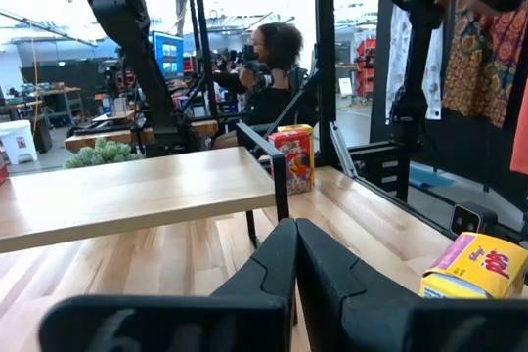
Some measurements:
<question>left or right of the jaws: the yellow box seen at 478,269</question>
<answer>right</answer>
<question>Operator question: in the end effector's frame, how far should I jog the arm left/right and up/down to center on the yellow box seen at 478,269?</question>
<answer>right: 12 cm, down: 6 cm</answer>
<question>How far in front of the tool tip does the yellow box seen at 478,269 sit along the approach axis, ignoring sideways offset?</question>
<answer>approximately 6 cm</answer>
